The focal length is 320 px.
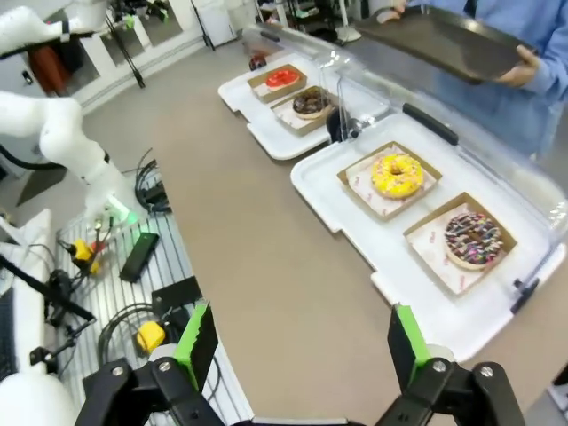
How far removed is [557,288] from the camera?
14.42 inches

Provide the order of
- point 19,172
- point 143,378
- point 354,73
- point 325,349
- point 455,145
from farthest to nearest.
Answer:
1. point 19,172
2. point 354,73
3. point 325,349
4. point 455,145
5. point 143,378

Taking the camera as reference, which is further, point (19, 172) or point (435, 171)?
point (19, 172)

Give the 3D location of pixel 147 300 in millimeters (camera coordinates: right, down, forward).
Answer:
(-332, 195, 719)

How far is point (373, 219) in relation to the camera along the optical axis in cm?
52.7

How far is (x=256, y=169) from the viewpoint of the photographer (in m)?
0.68

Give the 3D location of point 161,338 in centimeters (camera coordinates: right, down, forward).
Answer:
(-26.2, 25.1, 61.8)

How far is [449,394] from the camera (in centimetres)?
8.2

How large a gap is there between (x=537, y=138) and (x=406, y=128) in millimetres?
379

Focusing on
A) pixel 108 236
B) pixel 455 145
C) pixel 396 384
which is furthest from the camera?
pixel 108 236

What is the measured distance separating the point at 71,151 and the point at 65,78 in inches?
141.67

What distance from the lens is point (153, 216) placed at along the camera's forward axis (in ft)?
2.93

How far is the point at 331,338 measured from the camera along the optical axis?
16.98 inches

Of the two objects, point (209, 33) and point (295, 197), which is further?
point (209, 33)

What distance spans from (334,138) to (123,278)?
0.62 m

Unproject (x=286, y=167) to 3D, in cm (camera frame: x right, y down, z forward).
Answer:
(0.4, -10.9, 66.1)

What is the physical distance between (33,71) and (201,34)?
2.29 meters

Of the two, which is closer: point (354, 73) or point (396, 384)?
point (396, 384)

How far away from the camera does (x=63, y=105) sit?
2.196 ft

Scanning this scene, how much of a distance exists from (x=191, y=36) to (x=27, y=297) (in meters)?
4.06

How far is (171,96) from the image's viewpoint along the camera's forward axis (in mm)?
3091

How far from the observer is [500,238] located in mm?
413

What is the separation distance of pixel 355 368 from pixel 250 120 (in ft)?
2.01
